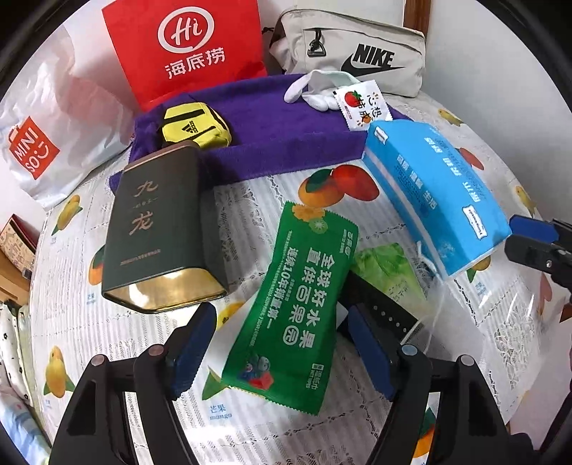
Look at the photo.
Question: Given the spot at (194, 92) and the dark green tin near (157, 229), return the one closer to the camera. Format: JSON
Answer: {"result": "dark green tin near (157, 229)"}

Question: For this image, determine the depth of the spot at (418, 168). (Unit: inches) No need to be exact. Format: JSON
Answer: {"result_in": 6}

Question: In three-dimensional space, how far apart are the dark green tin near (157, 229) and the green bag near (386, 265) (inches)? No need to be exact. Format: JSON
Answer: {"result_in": 6}

